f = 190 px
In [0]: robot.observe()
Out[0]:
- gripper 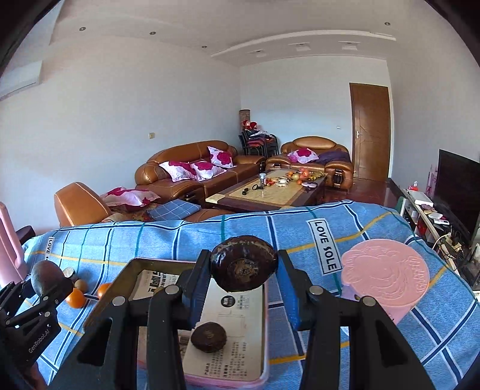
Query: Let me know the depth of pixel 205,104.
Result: 3.16 m.
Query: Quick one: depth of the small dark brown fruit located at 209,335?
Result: 0.15 m.
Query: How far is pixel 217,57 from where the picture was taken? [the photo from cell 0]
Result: 3.06 m.
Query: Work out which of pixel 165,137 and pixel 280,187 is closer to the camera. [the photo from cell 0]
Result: Pixel 280,187.
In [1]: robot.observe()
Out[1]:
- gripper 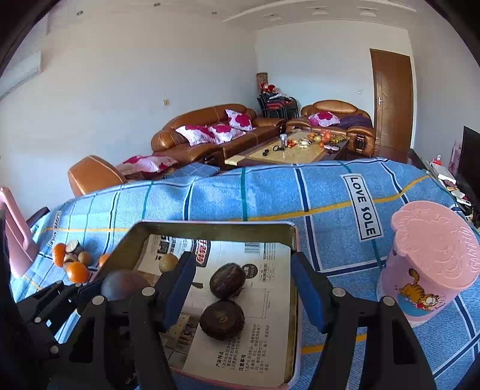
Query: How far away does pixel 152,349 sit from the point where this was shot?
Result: 0.04 m.
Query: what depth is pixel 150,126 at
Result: 2.15 m.
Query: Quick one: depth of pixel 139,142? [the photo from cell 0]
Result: 2.22 m.
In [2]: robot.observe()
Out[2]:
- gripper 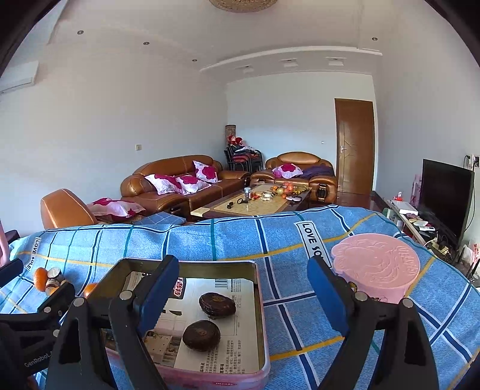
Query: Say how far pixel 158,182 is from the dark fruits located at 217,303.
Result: 2.22 m.
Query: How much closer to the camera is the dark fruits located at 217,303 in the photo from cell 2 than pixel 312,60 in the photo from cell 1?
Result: 2.55 m.
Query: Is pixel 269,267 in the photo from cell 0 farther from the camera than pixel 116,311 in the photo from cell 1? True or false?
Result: True.
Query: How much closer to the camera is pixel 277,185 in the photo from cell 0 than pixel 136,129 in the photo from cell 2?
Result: 0.54 m.
